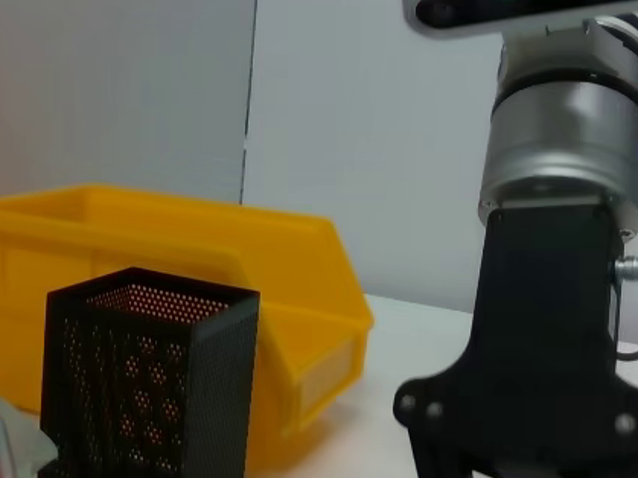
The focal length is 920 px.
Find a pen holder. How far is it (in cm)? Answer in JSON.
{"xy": [149, 353], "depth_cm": 37.7}
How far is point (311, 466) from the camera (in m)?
0.506
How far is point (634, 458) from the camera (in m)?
0.278
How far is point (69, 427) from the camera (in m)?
0.399
